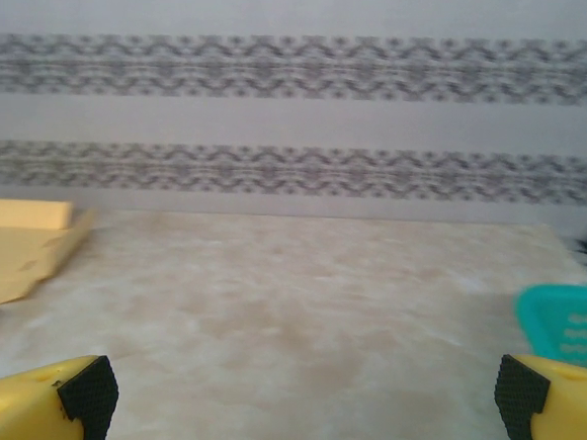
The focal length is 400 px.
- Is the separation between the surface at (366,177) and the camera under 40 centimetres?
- no
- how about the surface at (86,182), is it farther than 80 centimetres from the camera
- no
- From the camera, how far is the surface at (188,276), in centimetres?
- 46.4 centimetres
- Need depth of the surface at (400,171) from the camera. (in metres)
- 0.520 metres
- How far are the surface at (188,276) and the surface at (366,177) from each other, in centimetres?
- 25.9 centimetres
